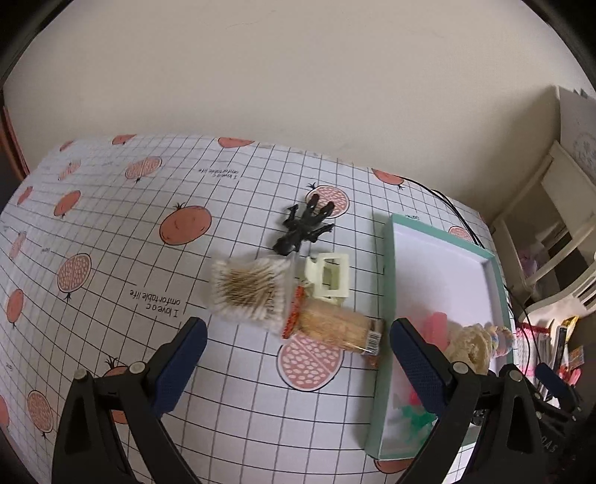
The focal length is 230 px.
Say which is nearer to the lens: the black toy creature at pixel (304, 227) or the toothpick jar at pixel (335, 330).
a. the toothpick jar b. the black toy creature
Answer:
a.
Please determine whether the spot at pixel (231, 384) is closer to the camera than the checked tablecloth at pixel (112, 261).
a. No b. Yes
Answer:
b.
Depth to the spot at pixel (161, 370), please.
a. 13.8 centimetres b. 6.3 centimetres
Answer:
b.
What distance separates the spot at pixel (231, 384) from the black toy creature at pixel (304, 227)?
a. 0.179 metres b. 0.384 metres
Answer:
a.
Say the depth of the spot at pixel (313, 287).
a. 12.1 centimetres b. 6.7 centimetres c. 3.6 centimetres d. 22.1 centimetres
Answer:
d.
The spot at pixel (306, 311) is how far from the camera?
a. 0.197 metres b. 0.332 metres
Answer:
a.
